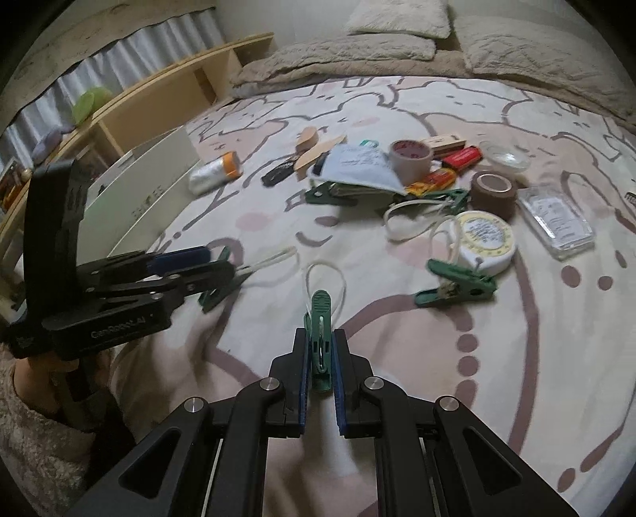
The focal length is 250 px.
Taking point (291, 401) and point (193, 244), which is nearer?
point (291, 401)

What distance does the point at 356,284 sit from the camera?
0.159 m

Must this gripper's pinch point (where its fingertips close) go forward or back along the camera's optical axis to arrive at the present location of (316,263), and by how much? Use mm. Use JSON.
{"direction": "forward", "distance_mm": 52}

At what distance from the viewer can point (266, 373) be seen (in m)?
0.136

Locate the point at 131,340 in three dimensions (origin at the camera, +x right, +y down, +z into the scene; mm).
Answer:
(-97, 34, 96)

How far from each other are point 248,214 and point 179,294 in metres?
0.148

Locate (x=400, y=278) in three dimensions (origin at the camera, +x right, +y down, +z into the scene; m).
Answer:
(0.051, 0.003, 0.151)

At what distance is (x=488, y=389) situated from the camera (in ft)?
0.303

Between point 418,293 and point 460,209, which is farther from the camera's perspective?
point 460,209

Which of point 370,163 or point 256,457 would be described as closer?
point 256,457

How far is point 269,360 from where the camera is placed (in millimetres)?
141

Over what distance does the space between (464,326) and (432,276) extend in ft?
0.131

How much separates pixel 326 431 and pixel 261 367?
56 mm

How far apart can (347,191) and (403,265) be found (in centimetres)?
9.1

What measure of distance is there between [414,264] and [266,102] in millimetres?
774

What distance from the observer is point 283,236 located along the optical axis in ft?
0.698

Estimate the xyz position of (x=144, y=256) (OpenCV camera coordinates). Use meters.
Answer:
(-0.150, -0.015, 0.170)

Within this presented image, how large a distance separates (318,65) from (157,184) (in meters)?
0.711

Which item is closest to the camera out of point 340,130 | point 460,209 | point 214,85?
point 460,209

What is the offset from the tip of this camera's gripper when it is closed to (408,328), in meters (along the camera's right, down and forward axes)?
(0.049, -0.006, 0.000)

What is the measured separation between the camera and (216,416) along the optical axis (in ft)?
0.208

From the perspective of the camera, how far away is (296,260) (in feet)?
0.618

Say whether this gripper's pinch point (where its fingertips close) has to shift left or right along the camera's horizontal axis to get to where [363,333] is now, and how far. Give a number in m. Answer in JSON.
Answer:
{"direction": "right", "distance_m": 0.024}

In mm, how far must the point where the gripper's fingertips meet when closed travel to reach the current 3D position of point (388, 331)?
37

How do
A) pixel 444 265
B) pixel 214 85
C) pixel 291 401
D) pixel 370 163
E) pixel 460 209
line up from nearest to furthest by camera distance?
pixel 291 401 < pixel 444 265 < pixel 460 209 < pixel 370 163 < pixel 214 85

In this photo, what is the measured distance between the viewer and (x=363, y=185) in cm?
17.5

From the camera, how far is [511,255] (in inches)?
4.85
